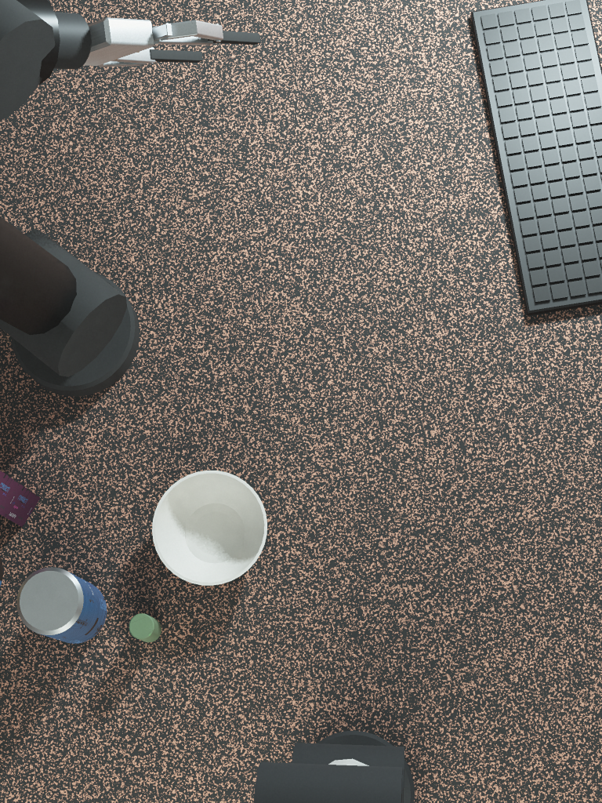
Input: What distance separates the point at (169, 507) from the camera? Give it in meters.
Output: Around 1.54 m
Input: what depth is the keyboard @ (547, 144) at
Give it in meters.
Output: Around 1.62 m
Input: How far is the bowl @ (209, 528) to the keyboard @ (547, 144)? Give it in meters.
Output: Around 0.55 m
